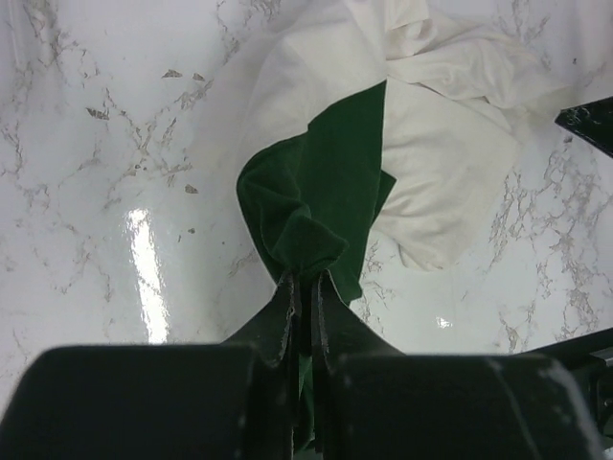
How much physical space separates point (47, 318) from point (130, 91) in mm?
186

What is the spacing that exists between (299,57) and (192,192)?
0.134 metres

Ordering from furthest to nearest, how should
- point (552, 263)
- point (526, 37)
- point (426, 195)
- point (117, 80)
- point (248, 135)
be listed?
point (552, 263)
point (526, 37)
point (426, 195)
point (117, 80)
point (248, 135)

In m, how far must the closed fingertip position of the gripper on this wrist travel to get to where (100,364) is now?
0.118

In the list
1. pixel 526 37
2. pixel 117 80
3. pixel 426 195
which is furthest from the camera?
pixel 526 37

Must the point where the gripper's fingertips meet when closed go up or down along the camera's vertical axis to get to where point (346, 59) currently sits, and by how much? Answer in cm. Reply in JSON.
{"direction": "up", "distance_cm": 14.2}

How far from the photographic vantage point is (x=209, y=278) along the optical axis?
315 mm

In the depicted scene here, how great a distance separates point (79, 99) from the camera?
279mm

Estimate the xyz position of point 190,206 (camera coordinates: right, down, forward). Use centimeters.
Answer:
(-9.9, -2.0, 30.6)

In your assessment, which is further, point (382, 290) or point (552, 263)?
point (552, 263)

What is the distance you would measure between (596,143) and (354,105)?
209mm

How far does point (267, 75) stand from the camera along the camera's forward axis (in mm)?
254

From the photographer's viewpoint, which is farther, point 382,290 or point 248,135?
point 382,290

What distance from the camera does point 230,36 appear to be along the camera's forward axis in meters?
0.304

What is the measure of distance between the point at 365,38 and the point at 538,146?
0.792 ft

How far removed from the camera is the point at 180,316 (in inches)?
12.25

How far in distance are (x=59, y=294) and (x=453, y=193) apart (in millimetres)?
346

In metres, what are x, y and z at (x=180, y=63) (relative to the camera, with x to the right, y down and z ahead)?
(-0.104, -0.133, 0.296)

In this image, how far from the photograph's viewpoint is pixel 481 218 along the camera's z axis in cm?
38.3

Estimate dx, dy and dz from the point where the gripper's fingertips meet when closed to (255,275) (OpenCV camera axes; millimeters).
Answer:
(-47, 20, 176)

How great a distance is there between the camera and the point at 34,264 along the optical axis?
27.9 centimetres

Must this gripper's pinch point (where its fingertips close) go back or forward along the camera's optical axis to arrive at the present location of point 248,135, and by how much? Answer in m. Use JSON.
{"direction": "forward", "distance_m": 0.105}

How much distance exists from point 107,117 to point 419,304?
1.049 feet

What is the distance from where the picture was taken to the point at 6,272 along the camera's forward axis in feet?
0.902

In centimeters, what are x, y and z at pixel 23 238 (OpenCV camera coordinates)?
(-21.5, 0.5, 27.6)

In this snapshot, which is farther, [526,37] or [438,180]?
[526,37]

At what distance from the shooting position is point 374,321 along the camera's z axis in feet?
1.184
